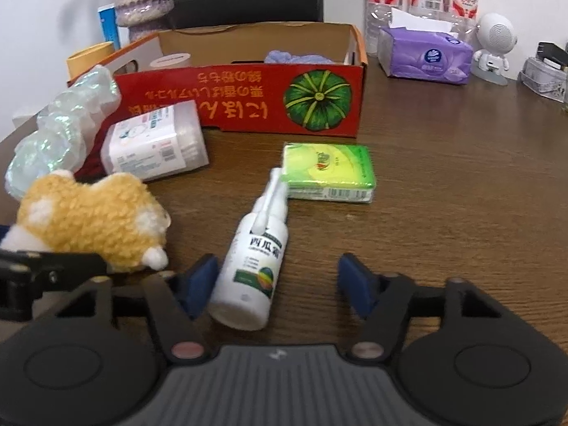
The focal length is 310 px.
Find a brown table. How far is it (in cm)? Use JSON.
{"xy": [464, 204], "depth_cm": 20.4}
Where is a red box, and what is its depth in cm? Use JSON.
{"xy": [238, 101], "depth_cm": 26.8}
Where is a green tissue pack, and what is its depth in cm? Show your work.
Position in the image: (328, 171)
Endpoints: (283, 171), (374, 174)
Size in pixels = sqrt((374 - 283)**2 + (174 - 171)**2) = 91 px
Physical size ~ 6.2 cm
Distance = focal length * physical size / size in pixels = 310 * 6.2 / 91 = 21.1 cm
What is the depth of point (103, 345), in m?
0.051
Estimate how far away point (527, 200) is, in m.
0.201
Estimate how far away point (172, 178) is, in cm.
24.1
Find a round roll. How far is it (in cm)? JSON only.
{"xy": [172, 60], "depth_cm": 34.9}
